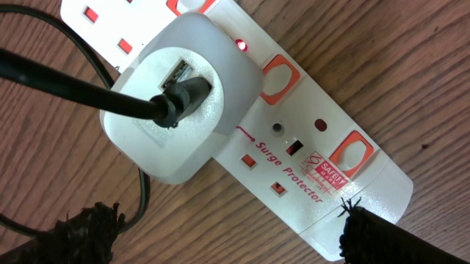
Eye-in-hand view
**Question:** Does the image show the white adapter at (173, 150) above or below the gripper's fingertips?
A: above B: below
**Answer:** A

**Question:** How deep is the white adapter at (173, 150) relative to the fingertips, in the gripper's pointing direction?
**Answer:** 0.011 m.

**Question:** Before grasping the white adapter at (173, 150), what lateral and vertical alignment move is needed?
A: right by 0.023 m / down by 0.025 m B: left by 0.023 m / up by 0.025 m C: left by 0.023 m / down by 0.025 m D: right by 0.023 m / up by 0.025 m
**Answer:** B

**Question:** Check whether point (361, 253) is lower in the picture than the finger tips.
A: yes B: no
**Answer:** A

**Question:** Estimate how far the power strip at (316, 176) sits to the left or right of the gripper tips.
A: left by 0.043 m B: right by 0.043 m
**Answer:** B

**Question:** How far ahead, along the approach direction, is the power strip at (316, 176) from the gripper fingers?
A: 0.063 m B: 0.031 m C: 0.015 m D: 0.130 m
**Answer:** B

